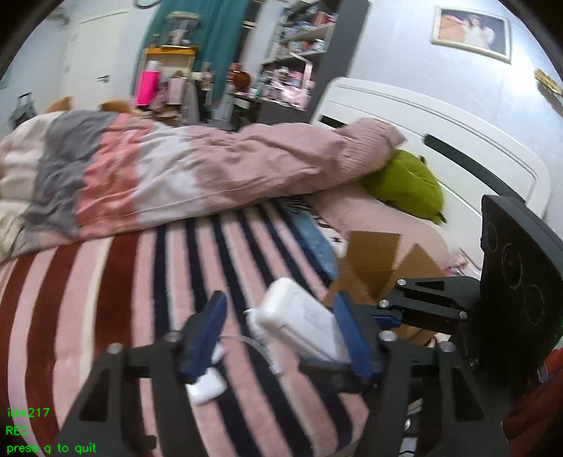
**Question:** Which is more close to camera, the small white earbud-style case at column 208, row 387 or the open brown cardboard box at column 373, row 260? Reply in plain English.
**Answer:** The small white earbud-style case, by the look of it.

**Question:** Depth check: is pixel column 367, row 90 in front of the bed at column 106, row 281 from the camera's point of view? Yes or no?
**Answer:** no

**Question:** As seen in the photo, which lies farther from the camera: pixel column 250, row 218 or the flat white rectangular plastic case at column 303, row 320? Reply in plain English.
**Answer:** It's pixel column 250, row 218.

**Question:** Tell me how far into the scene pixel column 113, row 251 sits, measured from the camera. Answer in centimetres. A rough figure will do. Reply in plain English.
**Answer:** About 34 centimeters from the camera.

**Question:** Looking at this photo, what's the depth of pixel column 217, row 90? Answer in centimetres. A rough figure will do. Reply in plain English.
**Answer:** The depth is 211 centimeters.

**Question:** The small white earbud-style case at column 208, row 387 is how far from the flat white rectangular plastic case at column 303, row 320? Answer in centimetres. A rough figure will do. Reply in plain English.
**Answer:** The distance is about 20 centimeters.

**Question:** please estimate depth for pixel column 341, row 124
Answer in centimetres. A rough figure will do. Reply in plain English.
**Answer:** 115 centimeters, roughly.

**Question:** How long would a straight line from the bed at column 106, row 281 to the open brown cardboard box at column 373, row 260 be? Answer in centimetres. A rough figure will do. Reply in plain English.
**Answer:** Around 47 centimeters, point to point.

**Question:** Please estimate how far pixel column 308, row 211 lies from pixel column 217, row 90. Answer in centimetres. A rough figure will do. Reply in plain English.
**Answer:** ~239 centimeters

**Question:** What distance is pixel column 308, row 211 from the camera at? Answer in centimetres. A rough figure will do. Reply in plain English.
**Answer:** It's about 69 centimeters away.

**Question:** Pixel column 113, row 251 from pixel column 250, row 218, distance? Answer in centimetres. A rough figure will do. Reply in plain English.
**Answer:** My estimate is 36 centimeters.

